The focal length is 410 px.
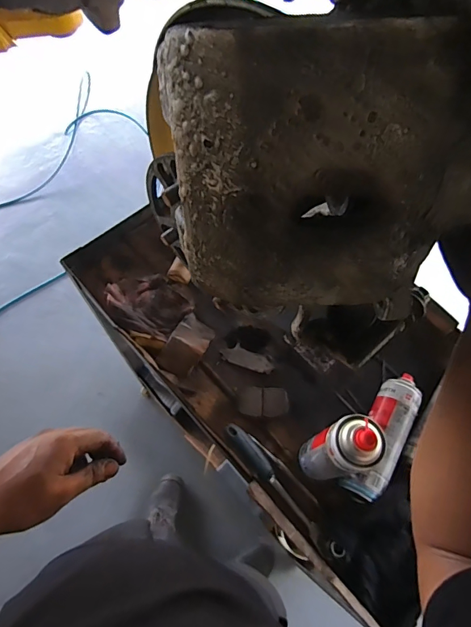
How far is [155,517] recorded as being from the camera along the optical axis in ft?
3.974

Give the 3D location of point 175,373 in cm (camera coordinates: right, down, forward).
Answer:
(-10.5, 10.4, 70.5)

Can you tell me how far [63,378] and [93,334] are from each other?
194 millimetres

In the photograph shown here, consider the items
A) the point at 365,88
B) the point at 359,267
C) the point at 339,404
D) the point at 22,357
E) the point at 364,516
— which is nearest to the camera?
the point at 365,88

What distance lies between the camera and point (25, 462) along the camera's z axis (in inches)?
14.34

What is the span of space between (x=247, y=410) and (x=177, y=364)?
0.146m

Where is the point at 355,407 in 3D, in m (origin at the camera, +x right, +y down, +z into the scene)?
(0.204, 0.161, 0.691)

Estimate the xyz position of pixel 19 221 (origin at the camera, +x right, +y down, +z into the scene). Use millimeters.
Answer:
(-903, -382, 1692)

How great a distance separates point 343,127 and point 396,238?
0.047 metres

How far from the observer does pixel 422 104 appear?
122mm

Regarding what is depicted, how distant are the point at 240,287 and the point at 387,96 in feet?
0.282

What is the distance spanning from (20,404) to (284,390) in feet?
3.919

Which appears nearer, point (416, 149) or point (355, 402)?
point (416, 149)

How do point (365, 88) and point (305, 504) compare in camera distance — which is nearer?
point (365, 88)

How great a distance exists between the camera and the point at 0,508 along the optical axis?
0.341 meters

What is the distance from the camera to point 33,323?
1.569 metres

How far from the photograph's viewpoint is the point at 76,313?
1582 millimetres

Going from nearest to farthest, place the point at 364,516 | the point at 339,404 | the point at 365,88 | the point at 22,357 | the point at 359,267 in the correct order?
the point at 365,88 < the point at 359,267 < the point at 364,516 < the point at 339,404 < the point at 22,357

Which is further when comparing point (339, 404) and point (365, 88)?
point (339, 404)

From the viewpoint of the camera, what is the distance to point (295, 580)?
118.8 centimetres

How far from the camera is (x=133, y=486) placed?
1363mm

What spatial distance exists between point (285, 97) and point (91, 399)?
4.917 feet

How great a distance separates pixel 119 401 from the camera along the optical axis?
1.438 metres
